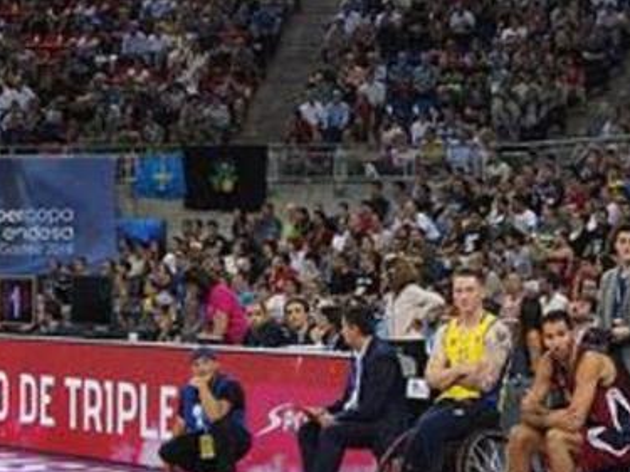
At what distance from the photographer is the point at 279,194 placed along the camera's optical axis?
28824 mm

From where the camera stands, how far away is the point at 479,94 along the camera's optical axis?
2958 cm

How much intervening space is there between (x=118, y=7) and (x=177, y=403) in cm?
1981

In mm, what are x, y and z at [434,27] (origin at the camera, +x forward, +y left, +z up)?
(31963, -1852, 3235)

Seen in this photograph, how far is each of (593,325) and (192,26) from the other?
880 inches

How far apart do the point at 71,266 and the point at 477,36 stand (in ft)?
25.0

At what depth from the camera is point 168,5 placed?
34.7 metres

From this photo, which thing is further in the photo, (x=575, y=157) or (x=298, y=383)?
(x=575, y=157)

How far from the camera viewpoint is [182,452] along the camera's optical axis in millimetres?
15211

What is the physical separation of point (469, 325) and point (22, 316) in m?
13.8

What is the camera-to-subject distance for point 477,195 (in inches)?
986

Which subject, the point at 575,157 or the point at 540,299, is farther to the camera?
the point at 575,157

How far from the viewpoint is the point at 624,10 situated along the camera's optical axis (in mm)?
31368

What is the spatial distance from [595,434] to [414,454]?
142cm

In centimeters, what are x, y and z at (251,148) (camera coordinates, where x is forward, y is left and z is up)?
(2762, 85, 117)

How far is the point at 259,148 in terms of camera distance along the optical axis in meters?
27.6

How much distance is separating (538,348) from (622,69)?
18.8 m

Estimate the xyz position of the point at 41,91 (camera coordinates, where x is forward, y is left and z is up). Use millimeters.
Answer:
(32581, 4283, 2270)

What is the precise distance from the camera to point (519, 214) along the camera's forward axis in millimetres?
23157

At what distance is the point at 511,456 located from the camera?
11.9m
